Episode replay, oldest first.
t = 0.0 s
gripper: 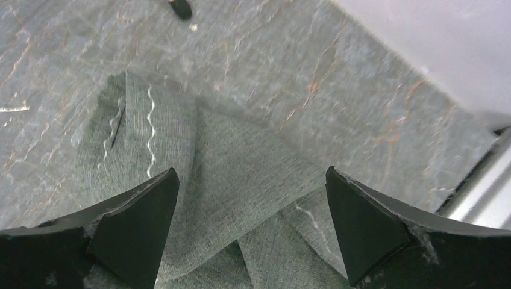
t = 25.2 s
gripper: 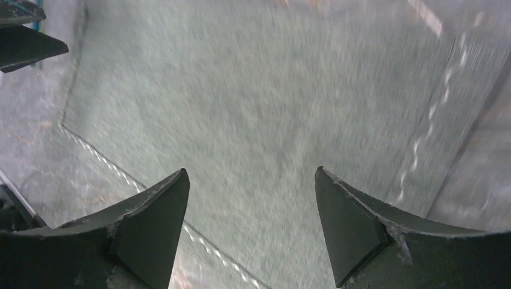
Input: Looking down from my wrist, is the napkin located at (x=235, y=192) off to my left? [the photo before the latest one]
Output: yep
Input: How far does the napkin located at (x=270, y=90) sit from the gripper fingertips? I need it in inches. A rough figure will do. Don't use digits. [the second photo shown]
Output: four inches
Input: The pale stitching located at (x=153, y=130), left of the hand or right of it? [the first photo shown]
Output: left
